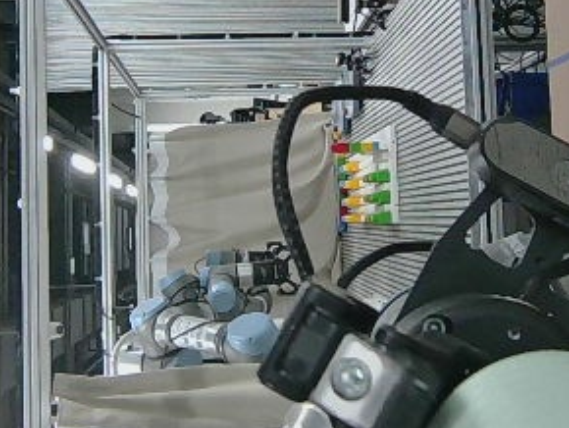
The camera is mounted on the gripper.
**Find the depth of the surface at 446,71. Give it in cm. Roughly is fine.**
About 211 cm

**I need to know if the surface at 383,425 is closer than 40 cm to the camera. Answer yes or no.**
Yes

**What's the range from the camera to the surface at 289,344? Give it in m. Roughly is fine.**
About 0.30 m

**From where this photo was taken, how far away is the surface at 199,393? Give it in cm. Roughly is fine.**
About 190 cm

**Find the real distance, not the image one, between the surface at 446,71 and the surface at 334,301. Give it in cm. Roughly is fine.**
About 188 cm

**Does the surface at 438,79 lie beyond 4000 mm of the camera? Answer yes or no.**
No

